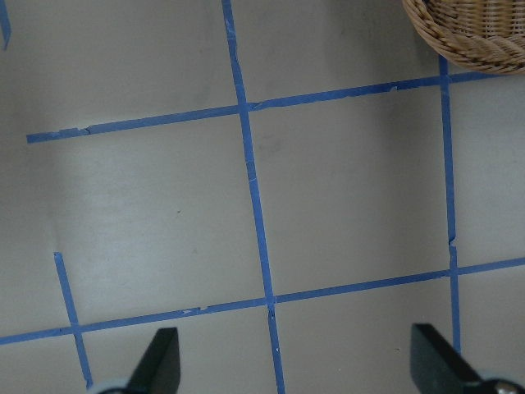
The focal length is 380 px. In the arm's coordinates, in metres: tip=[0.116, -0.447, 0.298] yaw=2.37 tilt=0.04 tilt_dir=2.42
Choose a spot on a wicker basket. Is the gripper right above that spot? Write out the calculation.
Wicker basket: at (478, 34)
Where the gripper would land: (264, 217)
Gap right in the image ≈ 0.240 m
Gap up in the image ≈ 0.203 m
Image right, in the arm's axes = (cos(yaw), sin(yaw)) = (cos(2.37), sin(2.37)) = (-0.717, 0.697)
Image up, in the arm's axes = (-sin(yaw), cos(yaw)) = (-0.697, -0.717)
Move = gap right × image right + gap up × image up = 0.240 × (-0.717, 0.697) + 0.203 × (-0.697, -0.717) = (-0.314, 0.022) m
Goal = tip + move = (0.116, -0.447) + (-0.314, 0.022) = (-0.198, -0.425) m
Distance to move = √((-0.314)² + 0.022²) = 0.315 m
Lined up (within 0.02 m)? 0.315 ≥ 0.02, so no
